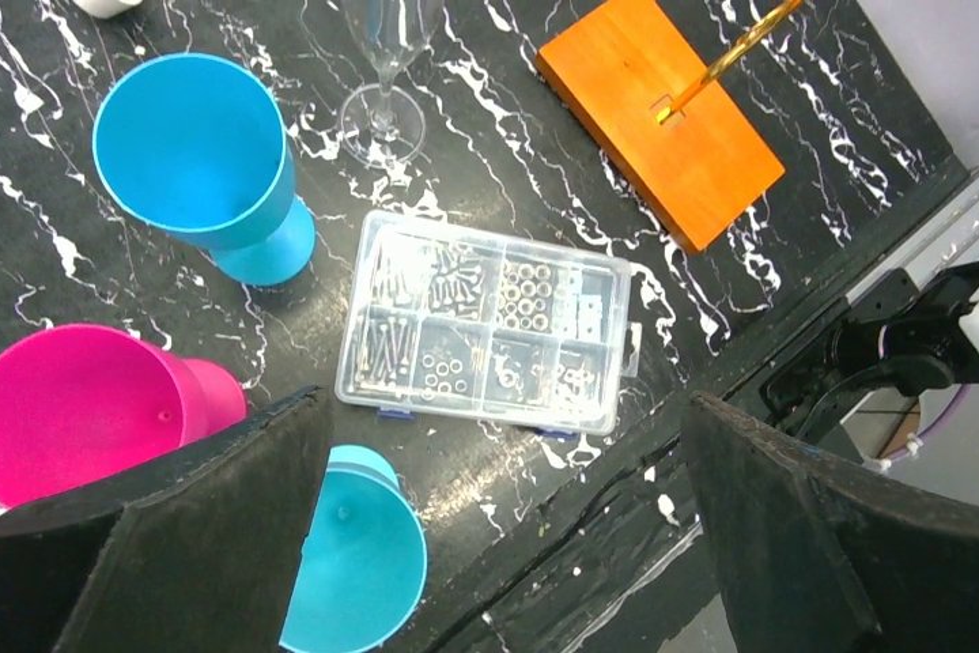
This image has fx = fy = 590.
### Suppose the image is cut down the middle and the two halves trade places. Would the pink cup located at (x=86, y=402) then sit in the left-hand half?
no

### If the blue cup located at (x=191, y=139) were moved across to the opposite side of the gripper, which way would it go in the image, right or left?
right

